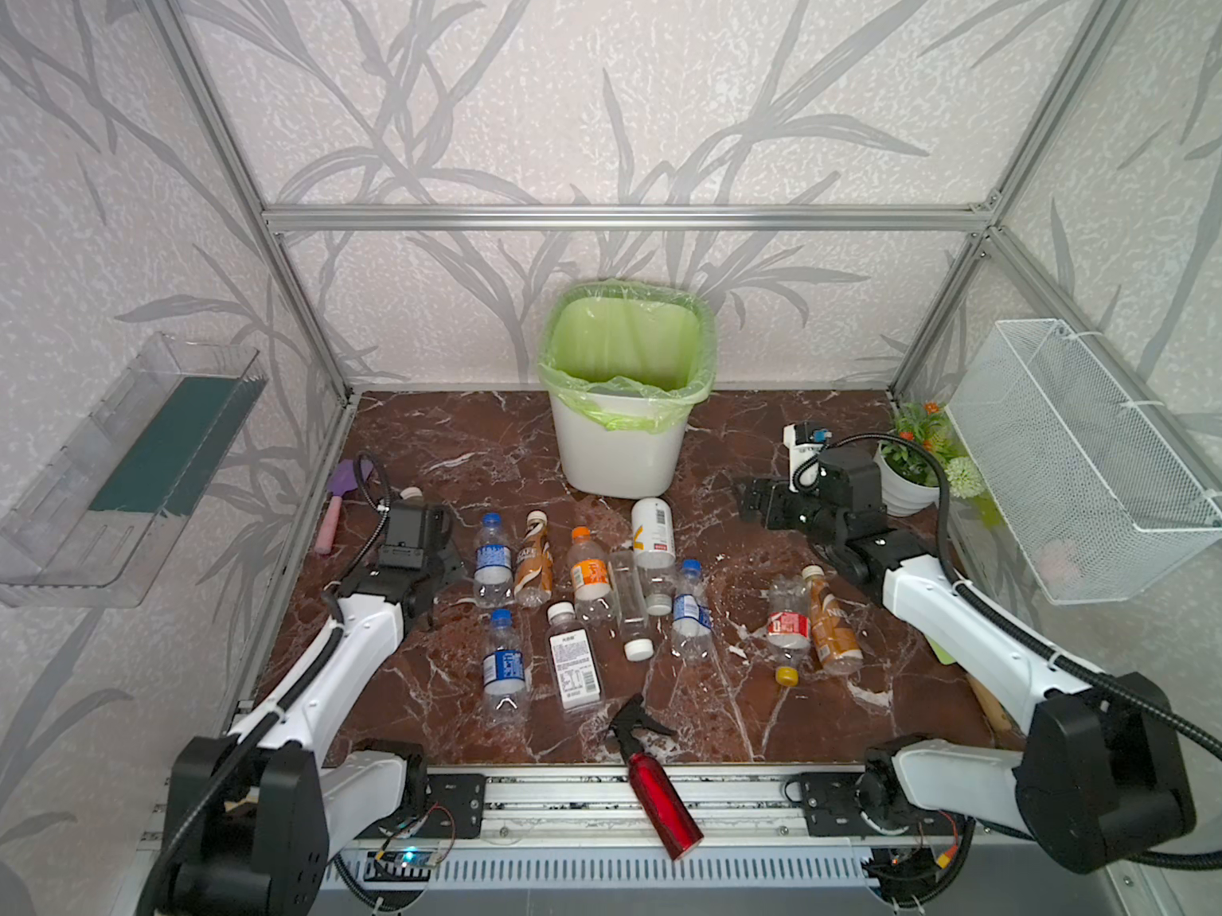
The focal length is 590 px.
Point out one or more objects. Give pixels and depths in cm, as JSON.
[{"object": "green circuit board", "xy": [419, 860], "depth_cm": 70.7}, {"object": "red spray bottle black trigger", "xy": [672, 822], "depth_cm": 71.5}, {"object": "green bin liner bag", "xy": [634, 356], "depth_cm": 106.3}, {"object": "white waste bin", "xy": [598, 457], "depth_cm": 97.5}]
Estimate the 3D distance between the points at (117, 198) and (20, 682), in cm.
54.6
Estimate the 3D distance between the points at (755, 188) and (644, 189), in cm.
18.2
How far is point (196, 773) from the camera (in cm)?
40.4
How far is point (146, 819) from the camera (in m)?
0.742
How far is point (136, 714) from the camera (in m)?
0.731
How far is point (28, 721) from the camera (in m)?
0.593
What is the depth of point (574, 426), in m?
0.884
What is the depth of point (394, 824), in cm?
68.2
